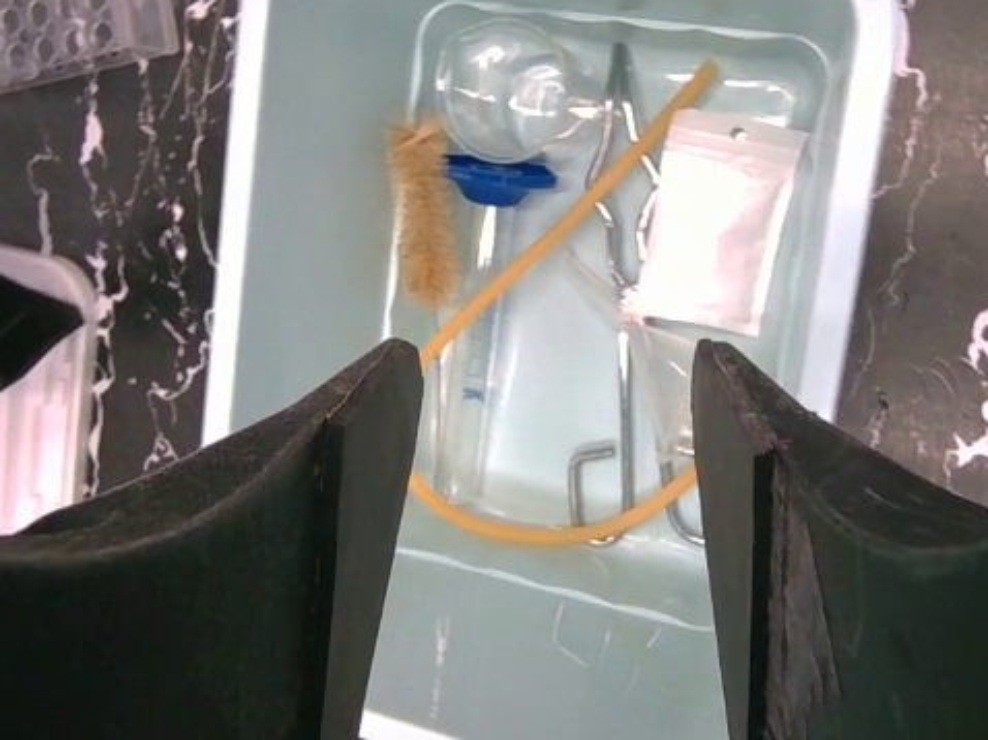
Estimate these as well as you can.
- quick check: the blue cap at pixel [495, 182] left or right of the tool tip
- left
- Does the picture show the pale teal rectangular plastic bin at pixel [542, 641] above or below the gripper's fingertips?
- below
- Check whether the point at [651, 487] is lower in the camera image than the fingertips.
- yes
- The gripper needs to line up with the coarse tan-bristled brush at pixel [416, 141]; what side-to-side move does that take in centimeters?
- 6.6 cm left
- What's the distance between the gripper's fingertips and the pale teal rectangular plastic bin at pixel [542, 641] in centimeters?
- about 35.4 cm
